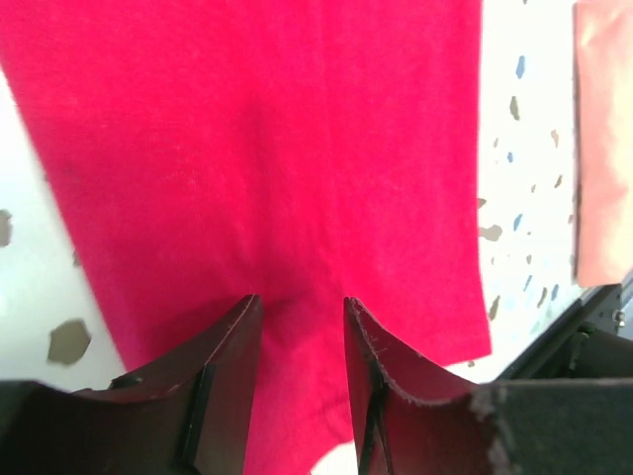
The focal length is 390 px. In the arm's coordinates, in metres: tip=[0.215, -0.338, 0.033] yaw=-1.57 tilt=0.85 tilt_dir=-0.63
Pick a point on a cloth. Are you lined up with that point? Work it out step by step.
Cloth: at (267, 148)
Going straight down, the gripper lands at: (278, 291)
Error right in the picture ≈ -0.003 m
Error up in the picture ≈ 0.058 m
Picture right, in the arm's axes = (cos(yaw), sin(yaw)) = (cos(-1.57), sin(-1.57)) = (0.001, -1.000)
Picture up, in the arm's axes = (-sin(yaw), cos(yaw)) = (1.000, 0.001)
Move = error right * picture right + error up * picture up = -0.003 * (0.001, -1.000) + 0.058 * (1.000, 0.001) = (0.058, 0.003) m
Goal = tip + move = (0.215, -0.338) + (0.058, 0.003) = (0.273, -0.335) m
Distance to move = sqrt(0.058^2 + 0.003^2) = 0.058 m
Lined up (within 0.02 m)? 0.058 >= 0.02, so no
